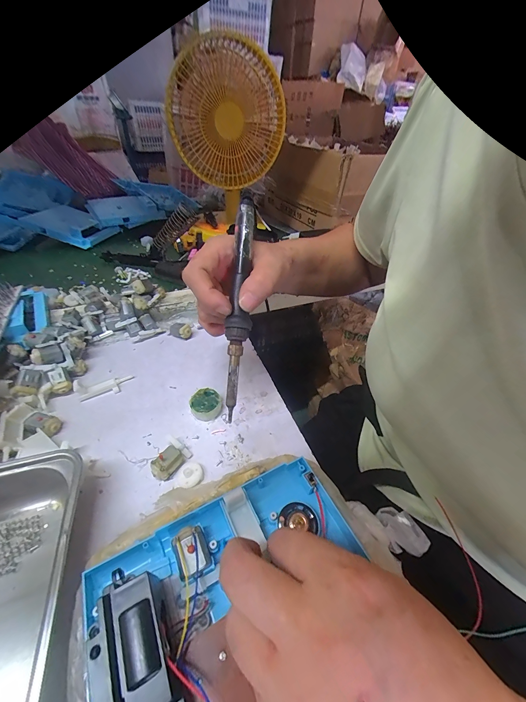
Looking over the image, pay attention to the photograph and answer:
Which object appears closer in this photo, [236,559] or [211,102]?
[236,559]

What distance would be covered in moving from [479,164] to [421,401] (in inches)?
6.34

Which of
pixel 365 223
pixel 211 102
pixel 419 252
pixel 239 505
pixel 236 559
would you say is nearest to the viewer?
pixel 236 559

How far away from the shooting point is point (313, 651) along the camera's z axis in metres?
0.105

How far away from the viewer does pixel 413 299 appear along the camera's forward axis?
218 mm

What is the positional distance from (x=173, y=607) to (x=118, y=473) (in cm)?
12.5

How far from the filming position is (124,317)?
38.2 cm

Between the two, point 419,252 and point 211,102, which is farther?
point 211,102

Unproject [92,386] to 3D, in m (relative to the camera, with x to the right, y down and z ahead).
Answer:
(-0.198, 0.041, 0.322)

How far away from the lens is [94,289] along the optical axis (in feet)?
1.463

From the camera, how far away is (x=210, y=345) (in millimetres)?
384

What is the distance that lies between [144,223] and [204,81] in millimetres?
321

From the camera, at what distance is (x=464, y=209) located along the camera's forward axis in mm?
186

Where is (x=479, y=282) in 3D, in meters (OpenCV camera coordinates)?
(0.137, -0.043, 0.175)

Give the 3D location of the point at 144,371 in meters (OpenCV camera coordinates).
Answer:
(-0.148, 0.026, 0.344)

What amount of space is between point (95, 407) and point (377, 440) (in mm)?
322

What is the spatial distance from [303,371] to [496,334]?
0.924m

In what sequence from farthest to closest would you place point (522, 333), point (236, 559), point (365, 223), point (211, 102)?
1. point (211, 102)
2. point (365, 223)
3. point (522, 333)
4. point (236, 559)

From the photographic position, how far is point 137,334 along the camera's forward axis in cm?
38.0

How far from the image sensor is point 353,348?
2.664 ft

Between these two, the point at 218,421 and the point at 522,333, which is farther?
the point at 218,421

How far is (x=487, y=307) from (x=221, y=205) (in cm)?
81.3

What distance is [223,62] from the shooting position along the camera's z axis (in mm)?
486
